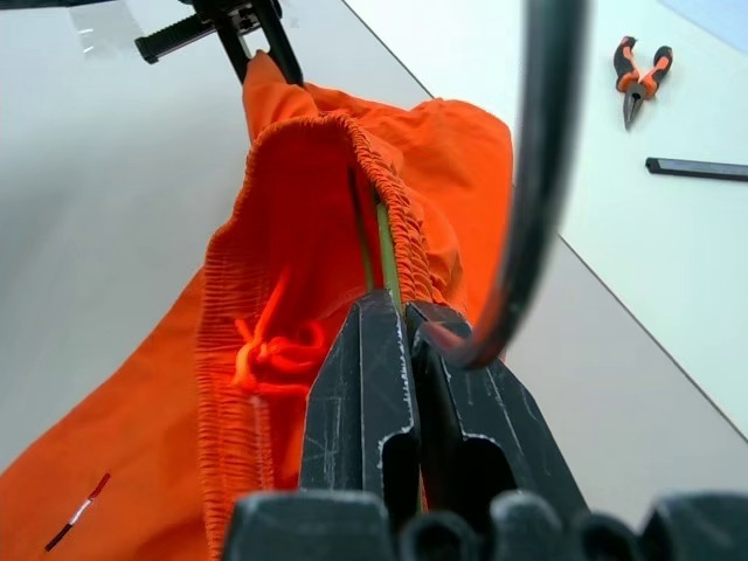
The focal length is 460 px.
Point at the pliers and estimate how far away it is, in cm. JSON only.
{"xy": [637, 88], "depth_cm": 43.9}
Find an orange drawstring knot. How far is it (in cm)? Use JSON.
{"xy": [284, 355], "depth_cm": 15.3}
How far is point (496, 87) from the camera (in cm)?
45.6
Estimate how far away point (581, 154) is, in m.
0.397
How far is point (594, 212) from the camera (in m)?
0.360
